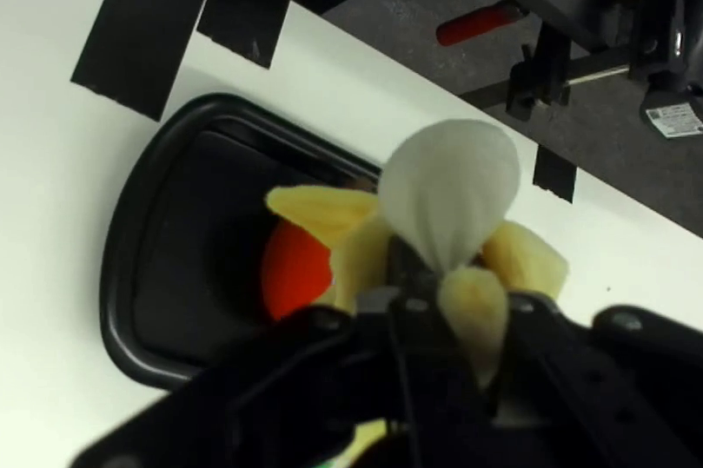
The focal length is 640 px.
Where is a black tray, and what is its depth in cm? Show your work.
Location: (194, 221)
Edge pixels: (113, 359), (291, 123)
Size in the image = √((291 - 113)² + (359 - 123)²) = 296 px
Actual size ≈ 15.6 cm
Depth = focal length · actual size / size in the image = 640 · 15.6 / 296 = 33.7 cm
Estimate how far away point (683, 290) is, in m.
0.593
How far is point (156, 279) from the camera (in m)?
0.329
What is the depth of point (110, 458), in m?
0.087
